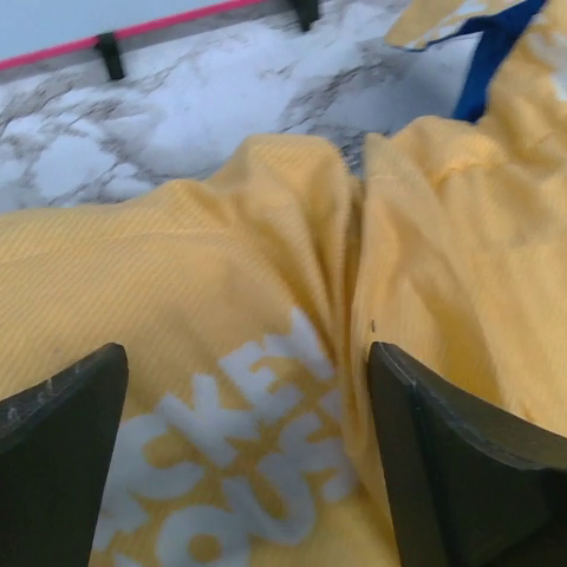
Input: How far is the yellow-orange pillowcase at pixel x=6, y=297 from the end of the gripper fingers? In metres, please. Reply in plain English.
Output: 0.083 m from the fingertips.
